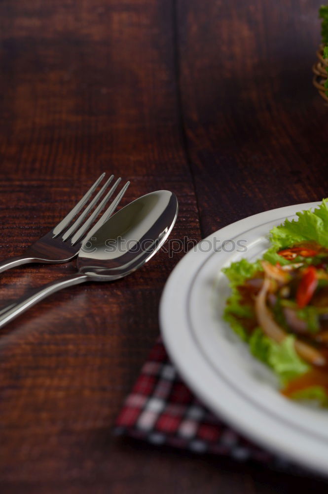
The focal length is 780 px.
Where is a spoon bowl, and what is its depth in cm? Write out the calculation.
Location: (128, 237)
Edges: (85, 274), (176, 198)
Size in the image = √((176 − 85)² + (274 − 198)²) = 119 px
True size ≈ 5.9 cm
Distance = focal length × true size / size in the image = 780 × 5.9 / 119 = 38.7 cm
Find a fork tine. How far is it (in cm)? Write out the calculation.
Location: (94, 214)
Edges: (71, 244), (121, 179)
Size in the image = √((121 − 71)² + (244 − 179)²) = 82 px
True size ≈ 4.3 cm
Distance = focal length × true size / size in the image = 780 × 4.3 / 82 = 40.9 cm
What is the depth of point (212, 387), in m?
0.282
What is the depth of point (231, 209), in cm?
45.3
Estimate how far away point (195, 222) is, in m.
0.438
